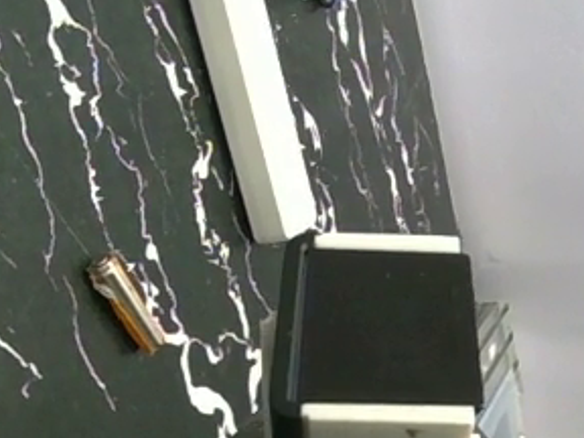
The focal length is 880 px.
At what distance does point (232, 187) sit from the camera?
428 mm

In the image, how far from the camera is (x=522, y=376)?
809 mm

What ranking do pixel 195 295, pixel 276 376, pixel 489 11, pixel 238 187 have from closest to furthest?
pixel 276 376
pixel 195 295
pixel 238 187
pixel 489 11

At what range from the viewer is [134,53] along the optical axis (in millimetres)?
377

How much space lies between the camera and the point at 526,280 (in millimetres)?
779

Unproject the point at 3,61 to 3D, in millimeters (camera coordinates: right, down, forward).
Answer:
(-95, -51, 312)

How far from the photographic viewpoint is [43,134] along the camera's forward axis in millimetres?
325

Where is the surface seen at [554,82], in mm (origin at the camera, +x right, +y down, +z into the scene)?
(217, -112, 720)

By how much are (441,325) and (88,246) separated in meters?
0.250

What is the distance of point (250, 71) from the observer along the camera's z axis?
0.414m

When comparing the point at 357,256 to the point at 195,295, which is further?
the point at 195,295

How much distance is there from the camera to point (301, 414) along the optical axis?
95 mm

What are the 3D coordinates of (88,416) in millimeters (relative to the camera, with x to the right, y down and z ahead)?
(-73, 72, 322)

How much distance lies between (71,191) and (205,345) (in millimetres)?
97

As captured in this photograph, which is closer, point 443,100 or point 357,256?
point 357,256

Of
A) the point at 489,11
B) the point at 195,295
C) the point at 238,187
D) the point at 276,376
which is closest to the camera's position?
the point at 276,376

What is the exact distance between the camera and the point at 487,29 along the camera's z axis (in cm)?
73.5

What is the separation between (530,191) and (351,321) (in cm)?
68.1

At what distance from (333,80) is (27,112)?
25.8 centimetres

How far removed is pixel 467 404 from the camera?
0.312 ft

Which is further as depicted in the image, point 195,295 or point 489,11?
point 489,11

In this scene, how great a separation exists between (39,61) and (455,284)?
253 mm

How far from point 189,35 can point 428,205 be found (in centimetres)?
30.4
